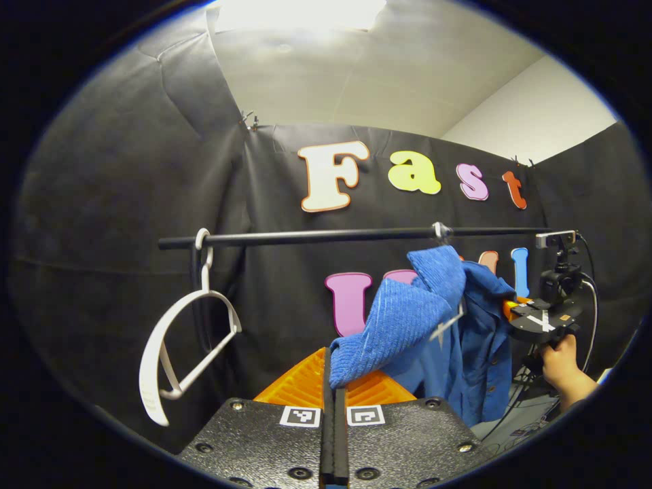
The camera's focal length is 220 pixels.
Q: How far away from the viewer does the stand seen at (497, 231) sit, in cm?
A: The camera is 33.9cm from the stand seen at (497, 231).
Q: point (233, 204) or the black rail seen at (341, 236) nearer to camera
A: Should be the black rail seen at (341, 236).
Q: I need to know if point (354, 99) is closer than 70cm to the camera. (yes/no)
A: No.
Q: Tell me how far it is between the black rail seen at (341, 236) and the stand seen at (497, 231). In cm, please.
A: 33.3cm or so.
